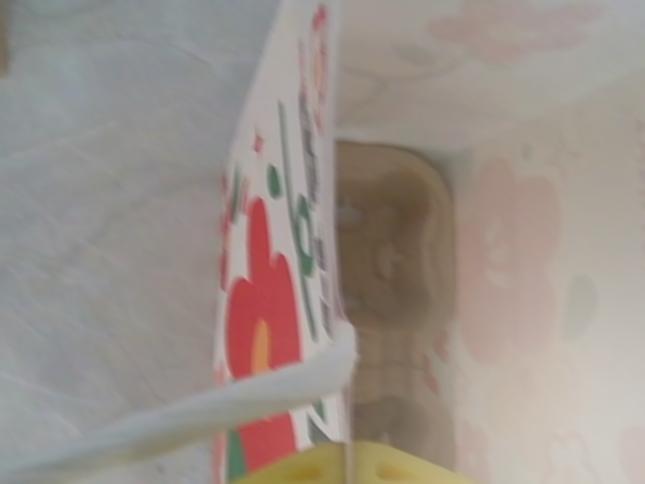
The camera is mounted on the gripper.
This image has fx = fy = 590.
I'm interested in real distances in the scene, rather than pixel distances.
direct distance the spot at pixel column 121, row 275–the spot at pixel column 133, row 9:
14 centimeters
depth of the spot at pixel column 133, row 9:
32 centimeters
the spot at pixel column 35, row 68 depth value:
31 centimeters
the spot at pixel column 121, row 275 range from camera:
31 centimeters
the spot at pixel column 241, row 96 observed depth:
33 centimeters
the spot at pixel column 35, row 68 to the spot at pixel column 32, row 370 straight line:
15 centimeters
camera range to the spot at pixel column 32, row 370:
30 centimeters
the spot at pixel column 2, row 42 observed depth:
30 centimeters
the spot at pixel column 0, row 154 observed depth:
30 centimeters
